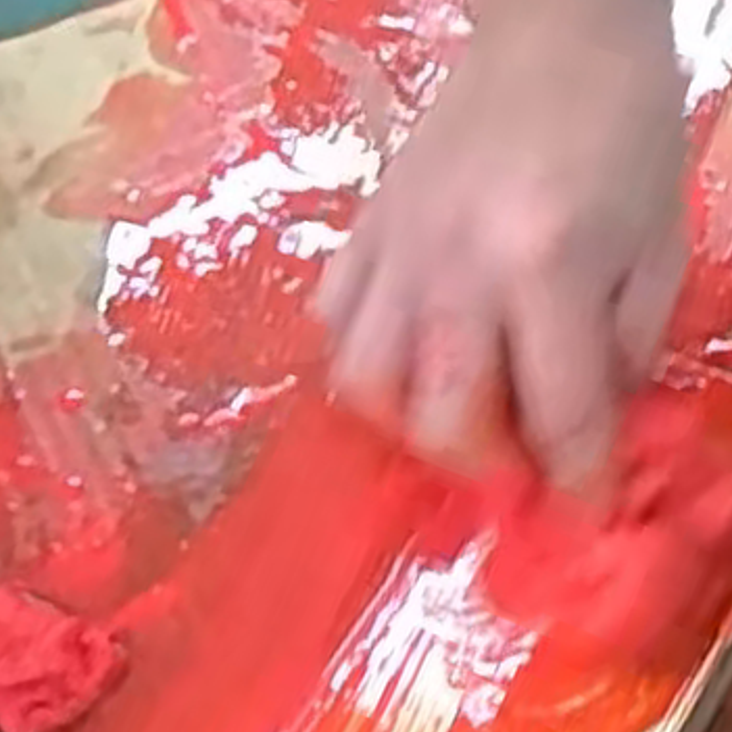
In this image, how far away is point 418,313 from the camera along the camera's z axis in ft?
1.305

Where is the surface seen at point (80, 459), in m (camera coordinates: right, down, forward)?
(-0.086, 0.028, 0.451)

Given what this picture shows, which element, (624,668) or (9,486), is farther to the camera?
(9,486)

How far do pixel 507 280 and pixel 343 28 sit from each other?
0.631 feet

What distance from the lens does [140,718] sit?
16.14 inches

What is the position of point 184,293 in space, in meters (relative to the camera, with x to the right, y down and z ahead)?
(-0.058, -0.023, 0.480)

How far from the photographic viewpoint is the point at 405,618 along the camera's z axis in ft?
1.362

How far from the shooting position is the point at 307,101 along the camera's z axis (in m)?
0.522

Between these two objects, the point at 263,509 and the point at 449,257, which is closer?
the point at 449,257

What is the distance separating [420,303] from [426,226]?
0.86 inches

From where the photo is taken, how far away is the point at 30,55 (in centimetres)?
54.2

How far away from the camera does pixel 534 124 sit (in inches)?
15.24

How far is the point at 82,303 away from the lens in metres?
0.483

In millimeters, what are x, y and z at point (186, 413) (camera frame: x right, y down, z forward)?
(-55, 15, 457)

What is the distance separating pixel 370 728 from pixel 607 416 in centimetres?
10.4

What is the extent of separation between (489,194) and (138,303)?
14.3 cm

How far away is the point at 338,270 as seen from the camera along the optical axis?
16.84 inches

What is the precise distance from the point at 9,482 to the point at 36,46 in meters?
0.180

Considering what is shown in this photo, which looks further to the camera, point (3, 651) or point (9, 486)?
point (9, 486)

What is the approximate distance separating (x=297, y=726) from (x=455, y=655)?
4.7 centimetres

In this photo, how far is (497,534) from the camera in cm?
42.0
